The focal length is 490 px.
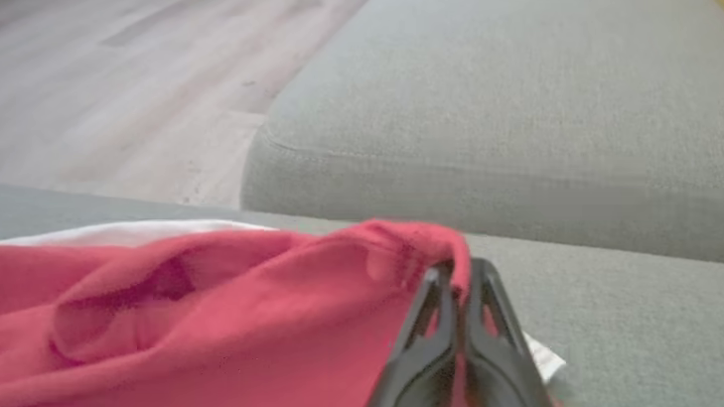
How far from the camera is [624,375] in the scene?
0.186m

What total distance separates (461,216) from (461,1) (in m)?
0.348

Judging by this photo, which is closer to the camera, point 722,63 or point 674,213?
point 674,213

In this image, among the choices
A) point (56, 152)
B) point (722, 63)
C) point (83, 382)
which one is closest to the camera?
point (83, 382)

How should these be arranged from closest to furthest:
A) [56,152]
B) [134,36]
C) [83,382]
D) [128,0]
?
[83,382]
[56,152]
[134,36]
[128,0]

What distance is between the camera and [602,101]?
414mm

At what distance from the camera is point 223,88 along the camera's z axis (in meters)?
1.338

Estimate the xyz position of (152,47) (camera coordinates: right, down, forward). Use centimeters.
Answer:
(-60.1, -45.5, 159.7)

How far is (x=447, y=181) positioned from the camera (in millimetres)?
407

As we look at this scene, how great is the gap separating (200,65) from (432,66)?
1.122 metres

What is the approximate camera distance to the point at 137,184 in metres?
1.037

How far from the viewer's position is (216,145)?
3.663 ft

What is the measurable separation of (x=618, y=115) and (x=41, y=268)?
0.406m

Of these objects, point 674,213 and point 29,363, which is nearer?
point 29,363

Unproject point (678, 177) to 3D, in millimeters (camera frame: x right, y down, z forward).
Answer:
(252, -23, 355)

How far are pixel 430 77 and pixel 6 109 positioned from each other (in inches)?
48.89

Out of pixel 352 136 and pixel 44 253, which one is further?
pixel 352 136

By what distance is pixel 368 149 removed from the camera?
0.427 meters

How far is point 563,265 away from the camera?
0.253 meters

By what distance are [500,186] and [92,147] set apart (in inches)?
40.08

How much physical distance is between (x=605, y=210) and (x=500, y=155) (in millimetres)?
98

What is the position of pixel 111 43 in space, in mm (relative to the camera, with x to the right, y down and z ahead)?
(-730, -473, 1638)

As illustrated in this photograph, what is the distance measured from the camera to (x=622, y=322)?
0.210m
